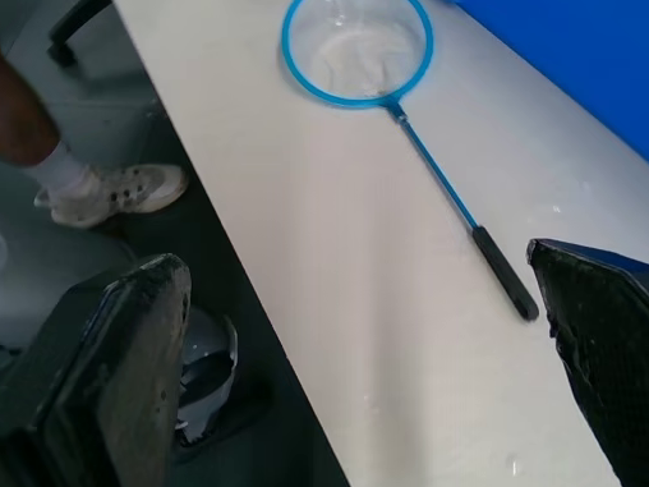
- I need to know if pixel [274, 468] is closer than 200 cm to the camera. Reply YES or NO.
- YES
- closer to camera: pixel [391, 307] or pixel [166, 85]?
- Pixel [391, 307]
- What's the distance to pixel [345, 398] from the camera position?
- 20.3 cm
